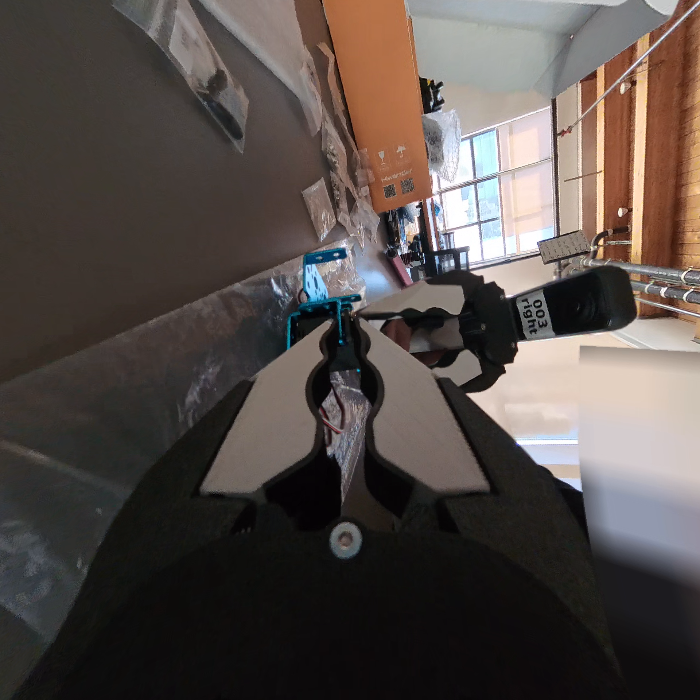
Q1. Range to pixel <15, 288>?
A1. around 2.8 inches

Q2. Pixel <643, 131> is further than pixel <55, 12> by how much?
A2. around 132.2 inches

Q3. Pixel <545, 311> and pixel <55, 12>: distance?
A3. around 11.5 inches

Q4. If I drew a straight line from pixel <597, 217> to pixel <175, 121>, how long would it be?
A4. around 248.1 inches

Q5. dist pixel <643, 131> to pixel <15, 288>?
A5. around 216.7 inches

